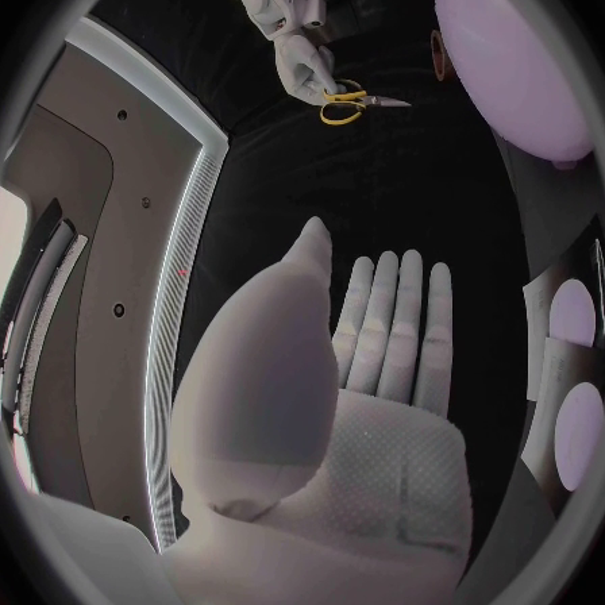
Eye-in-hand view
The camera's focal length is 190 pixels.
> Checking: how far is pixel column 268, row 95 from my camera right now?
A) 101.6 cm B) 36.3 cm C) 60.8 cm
A
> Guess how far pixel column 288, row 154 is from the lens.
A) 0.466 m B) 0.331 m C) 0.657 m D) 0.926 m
D
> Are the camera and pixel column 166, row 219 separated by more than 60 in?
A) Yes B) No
B
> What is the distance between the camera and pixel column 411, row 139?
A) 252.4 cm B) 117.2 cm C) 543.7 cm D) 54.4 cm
D
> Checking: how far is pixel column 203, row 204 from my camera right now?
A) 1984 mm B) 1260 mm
B
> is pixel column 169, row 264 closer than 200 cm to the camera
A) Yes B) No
A
